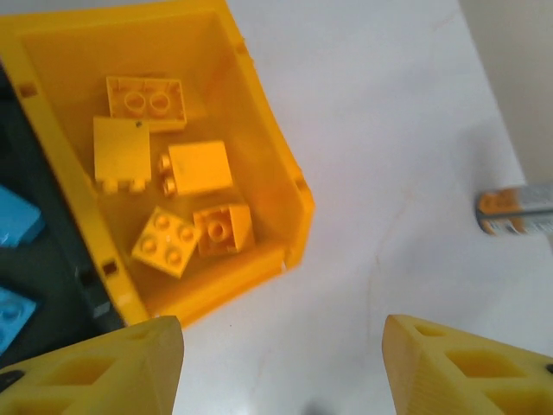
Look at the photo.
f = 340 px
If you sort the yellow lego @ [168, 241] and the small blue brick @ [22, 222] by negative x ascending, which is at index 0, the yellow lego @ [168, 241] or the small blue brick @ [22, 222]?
the yellow lego

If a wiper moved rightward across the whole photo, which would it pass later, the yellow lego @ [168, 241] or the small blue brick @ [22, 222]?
the yellow lego

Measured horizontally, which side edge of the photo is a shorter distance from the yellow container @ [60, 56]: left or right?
left

